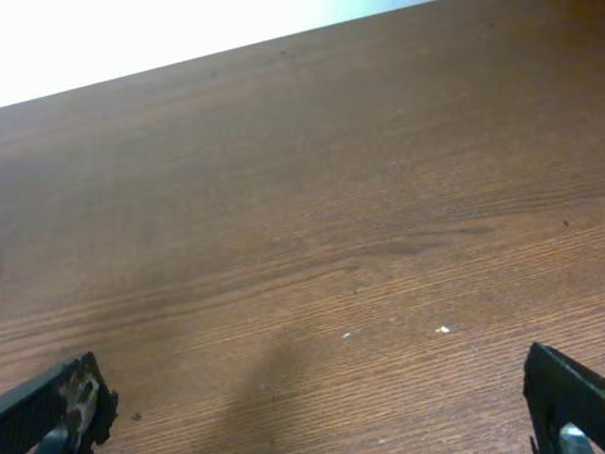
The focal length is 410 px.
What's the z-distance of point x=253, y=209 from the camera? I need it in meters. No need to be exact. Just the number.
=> 0.33
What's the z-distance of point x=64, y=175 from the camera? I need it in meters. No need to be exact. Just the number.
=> 0.41
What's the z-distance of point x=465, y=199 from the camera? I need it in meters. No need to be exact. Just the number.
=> 0.31
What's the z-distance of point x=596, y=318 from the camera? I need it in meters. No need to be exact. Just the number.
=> 0.23
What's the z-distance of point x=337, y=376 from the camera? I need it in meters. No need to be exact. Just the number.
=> 0.23
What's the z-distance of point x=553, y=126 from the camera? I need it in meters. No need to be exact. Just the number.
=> 0.36
